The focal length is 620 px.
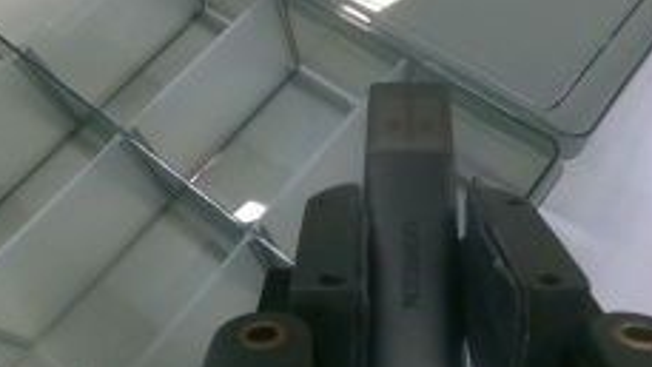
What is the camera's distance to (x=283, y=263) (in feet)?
0.500

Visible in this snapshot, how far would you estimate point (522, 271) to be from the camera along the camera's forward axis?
7.3cm

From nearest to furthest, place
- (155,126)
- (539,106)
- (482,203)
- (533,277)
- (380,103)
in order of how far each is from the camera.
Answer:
(533,277)
(482,203)
(380,103)
(155,126)
(539,106)

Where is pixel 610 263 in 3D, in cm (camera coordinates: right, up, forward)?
(8.5, -2.4, 17.9)

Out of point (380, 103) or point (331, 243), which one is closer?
point (331, 243)

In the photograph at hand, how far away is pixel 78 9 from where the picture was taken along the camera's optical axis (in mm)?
196

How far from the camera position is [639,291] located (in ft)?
0.571

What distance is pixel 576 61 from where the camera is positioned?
0.210 metres

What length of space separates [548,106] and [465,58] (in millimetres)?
34

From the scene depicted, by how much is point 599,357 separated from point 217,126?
0.159m

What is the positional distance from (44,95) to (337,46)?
0.322 ft

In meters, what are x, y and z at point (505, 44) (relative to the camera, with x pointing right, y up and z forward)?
(0.064, 0.049, 0.216)

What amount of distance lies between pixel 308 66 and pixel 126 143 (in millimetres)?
75

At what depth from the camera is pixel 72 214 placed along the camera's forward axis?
0.565 ft

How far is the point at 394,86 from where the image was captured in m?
0.136

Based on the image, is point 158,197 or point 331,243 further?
point 158,197

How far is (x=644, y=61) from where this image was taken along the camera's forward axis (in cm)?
20.7

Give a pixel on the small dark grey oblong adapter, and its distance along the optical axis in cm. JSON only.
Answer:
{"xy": [411, 234], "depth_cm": 9.6}
